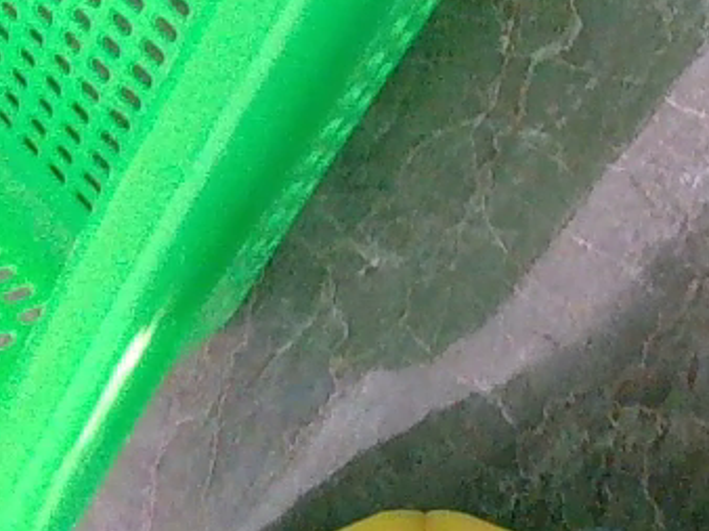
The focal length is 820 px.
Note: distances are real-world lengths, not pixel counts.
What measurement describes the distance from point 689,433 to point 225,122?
0.377ft

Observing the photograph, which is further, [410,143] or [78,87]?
[78,87]

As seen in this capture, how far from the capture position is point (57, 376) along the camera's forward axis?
0.099 m

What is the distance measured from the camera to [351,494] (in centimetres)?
19.6

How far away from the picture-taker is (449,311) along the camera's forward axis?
0.177 m

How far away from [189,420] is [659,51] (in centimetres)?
14.6

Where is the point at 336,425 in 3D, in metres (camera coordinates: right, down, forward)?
(-0.004, 0.037, 0.196)

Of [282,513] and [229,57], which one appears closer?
[229,57]

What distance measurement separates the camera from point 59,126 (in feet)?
0.701

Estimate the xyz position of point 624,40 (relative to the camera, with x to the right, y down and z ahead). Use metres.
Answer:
(0.051, -0.042, 0.150)

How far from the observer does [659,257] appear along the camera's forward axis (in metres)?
0.153

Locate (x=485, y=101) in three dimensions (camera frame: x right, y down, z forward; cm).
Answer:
(2.7, -3.3, 16.5)

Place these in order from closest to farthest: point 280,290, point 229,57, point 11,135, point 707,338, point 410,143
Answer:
point 229,57
point 707,338
point 410,143
point 280,290
point 11,135

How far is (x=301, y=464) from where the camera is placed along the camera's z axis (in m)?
0.202

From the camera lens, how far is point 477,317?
0.570ft

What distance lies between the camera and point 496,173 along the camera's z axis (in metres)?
0.167

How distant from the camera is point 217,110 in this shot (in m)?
0.086

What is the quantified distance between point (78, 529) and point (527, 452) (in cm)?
14.2

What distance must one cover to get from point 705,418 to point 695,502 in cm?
1.7

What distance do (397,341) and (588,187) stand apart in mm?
55

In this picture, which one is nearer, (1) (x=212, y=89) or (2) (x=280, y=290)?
(1) (x=212, y=89)

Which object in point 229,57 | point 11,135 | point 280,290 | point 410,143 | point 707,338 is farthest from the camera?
point 11,135

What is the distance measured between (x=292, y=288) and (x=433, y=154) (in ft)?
0.158
